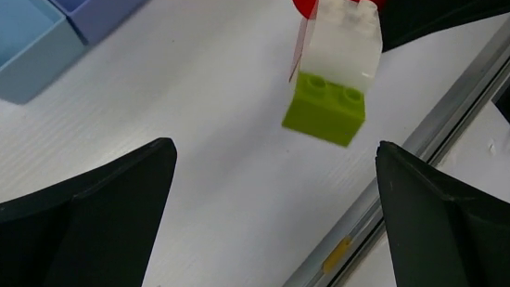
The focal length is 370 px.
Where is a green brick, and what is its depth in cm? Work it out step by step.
Position in the image: (325, 110)
Endpoints: (293, 99), (362, 121)
Size in pixels = sqrt((362 - 293)^2 + (121 - 99)^2) = 72 px
True size ≈ 3.0 cm
Distance = focal length * true size / size in pixels = 370 * 3.0 / 72 = 15.4 cm
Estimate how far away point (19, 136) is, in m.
0.292
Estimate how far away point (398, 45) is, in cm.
19.0
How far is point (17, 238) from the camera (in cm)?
6.6
